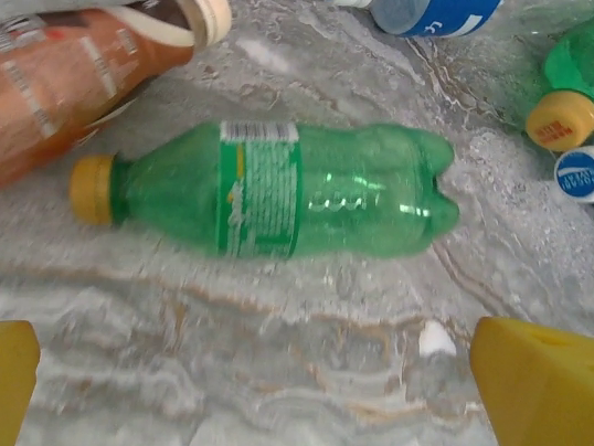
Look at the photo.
### To bring the orange cap at <561, 123> to the green bottle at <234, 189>, should the robot move it toward the left or the right side of the image?
Left

### Is the measured width of the green bottle below 4 cm?
No

